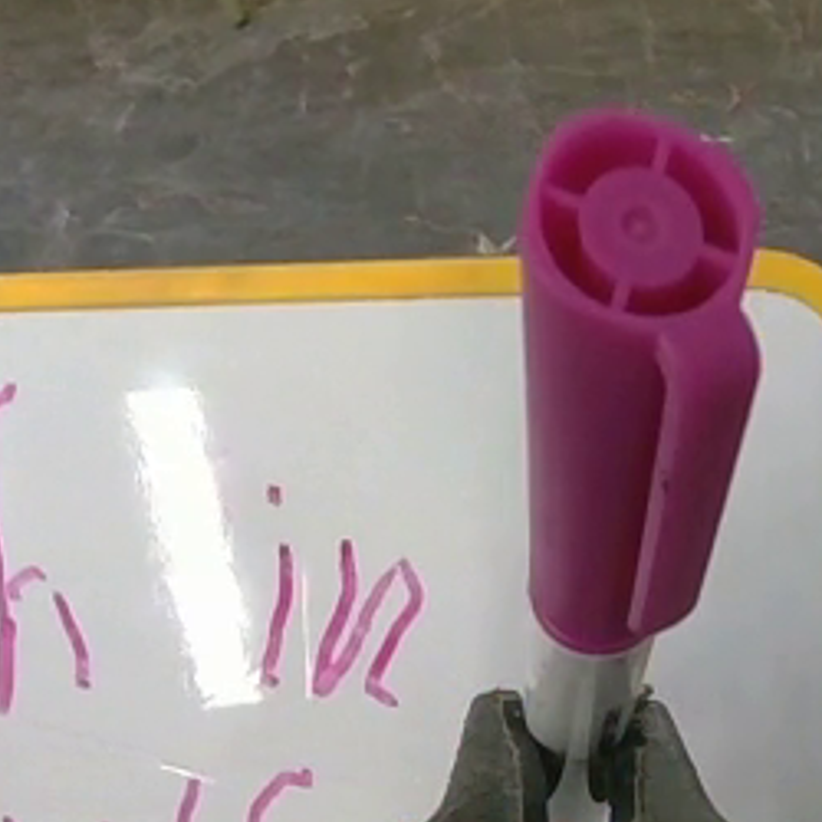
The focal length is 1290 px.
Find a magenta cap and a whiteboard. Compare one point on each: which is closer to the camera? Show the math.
Magenta cap: pixel (642, 221), depth: about 6.5 cm
Whiteboard: pixel (34, 623), depth: about 21.3 cm
Depths: 6.5 < 21.3
Closer to the camera: magenta cap
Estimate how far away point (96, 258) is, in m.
0.400
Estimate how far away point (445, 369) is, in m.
0.192
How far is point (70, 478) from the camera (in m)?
0.206
